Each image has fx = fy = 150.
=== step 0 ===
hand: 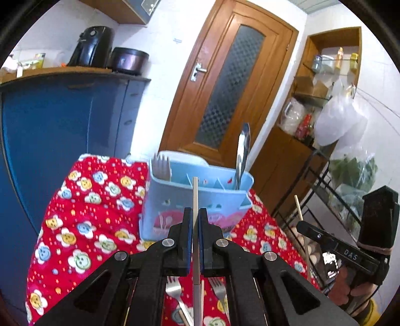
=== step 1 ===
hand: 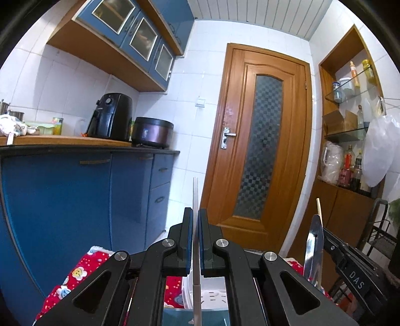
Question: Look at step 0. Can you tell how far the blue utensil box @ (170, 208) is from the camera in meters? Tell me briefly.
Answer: It's 0.207 m away.

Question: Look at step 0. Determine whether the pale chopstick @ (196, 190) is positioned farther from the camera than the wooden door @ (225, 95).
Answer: No.

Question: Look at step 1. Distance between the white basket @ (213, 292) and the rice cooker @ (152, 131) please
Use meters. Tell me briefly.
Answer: ~1.013 m

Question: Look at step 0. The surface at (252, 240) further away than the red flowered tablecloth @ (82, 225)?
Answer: Yes.

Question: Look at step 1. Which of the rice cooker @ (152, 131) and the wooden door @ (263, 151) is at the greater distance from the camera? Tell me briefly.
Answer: The wooden door, I'd say.

